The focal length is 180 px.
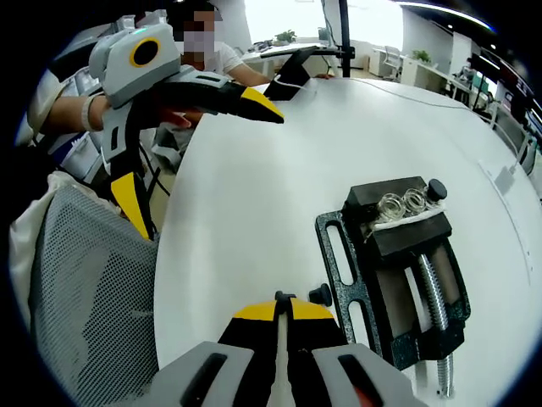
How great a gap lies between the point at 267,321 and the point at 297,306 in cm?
2.6

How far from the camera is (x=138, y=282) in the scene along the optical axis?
0.16 m

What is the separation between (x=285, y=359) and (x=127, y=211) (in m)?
0.15

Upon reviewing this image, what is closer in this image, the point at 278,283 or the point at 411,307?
the point at 411,307

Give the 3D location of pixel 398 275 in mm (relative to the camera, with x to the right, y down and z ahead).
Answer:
(87, 44, 106)

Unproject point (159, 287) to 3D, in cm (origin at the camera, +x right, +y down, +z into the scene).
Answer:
(-13.1, 7.8, 15.2)

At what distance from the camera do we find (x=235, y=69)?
56.4 cm

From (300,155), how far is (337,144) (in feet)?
0.19

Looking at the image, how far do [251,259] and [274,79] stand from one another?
0.34 m

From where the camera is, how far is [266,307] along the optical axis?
3.70 inches

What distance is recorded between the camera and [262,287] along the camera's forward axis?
5.63 inches

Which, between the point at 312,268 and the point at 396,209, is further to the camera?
the point at 312,268

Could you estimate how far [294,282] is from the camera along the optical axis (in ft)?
0.47

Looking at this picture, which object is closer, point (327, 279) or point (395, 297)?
point (395, 297)

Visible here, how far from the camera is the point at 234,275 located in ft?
0.50

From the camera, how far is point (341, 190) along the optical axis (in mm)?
186

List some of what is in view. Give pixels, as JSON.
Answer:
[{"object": "black stopper", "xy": [435, 188]}]

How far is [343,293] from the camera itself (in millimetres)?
125
